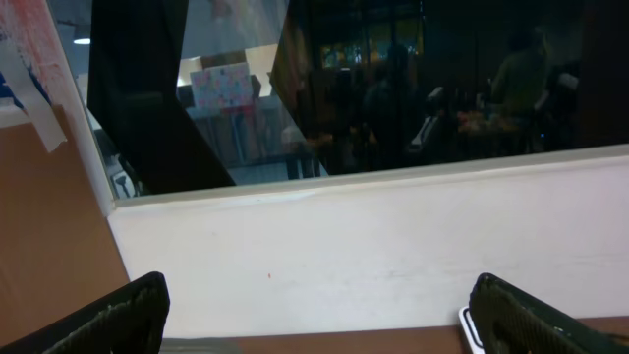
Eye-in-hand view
Measure the straight-line distance from the surface at (284,235) to the surface at (298,198).
a) 0.044 m
b) 0.093 m
c) 0.021 m

b

From where this photo was taken, how far away is the surface at (284,235)?
a) 1.359 m
b) 0.694 m

b

Is the separation between the surface at (587,212) and the camera under 0.34 m?
a) No
b) Yes

a

How far away does the surface at (172,69) sit from the point where this was shot?
a) 0.652 m
b) 2.796 m
c) 0.315 m
d) 1.350 m

a

